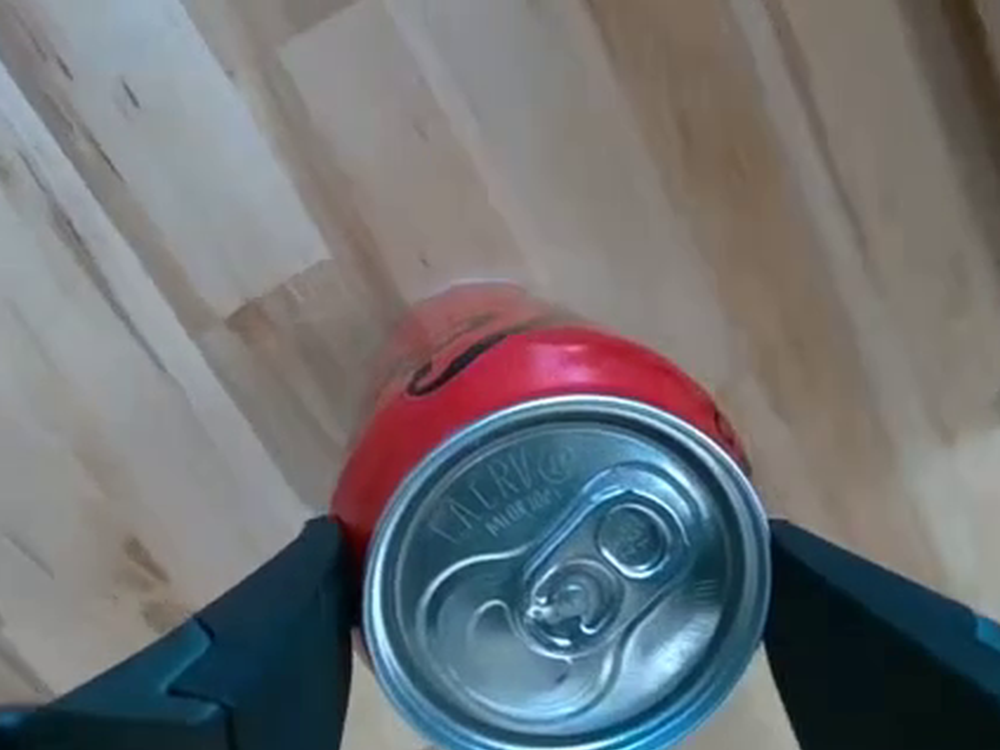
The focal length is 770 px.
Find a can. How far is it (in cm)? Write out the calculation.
Pixel: (548, 512)
Edges: (350, 457), (754, 650)
Size in pixels = √((754 - 350)² + (650 - 457)²) = 448 px
Actual size ≈ 6.2 cm
Distance = focal length · actual size / size in pixels = 770 · 6.2 / 448 = 10.7 cm
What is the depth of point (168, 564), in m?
0.217
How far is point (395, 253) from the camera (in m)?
0.205
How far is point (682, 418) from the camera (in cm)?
9.8
